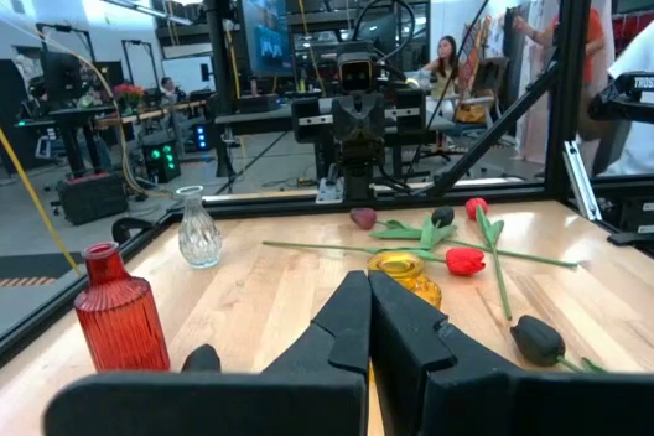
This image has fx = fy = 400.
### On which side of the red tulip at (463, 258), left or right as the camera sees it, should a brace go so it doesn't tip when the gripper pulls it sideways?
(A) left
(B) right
A

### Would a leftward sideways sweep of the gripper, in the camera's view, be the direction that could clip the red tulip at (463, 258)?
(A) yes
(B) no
B

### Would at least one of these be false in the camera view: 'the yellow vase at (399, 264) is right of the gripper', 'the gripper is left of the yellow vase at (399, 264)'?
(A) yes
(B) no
B

